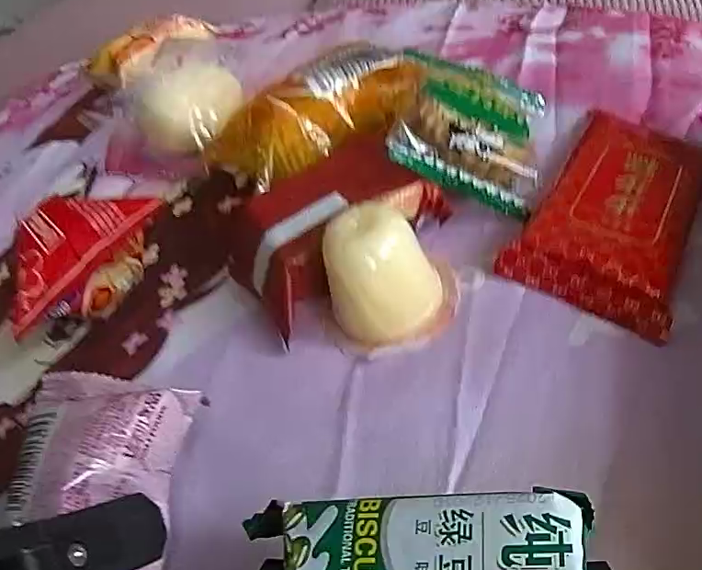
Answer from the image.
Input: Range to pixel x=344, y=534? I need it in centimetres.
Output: About 10.2 centimetres
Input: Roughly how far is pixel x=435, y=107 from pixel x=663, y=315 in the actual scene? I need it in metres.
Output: About 0.107 metres
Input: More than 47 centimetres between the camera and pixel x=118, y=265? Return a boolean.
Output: False
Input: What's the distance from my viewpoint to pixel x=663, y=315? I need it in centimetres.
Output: About 15.6 centimetres
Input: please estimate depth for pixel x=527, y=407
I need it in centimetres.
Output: About 15.3 centimetres
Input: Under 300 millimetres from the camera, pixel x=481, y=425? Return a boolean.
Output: True
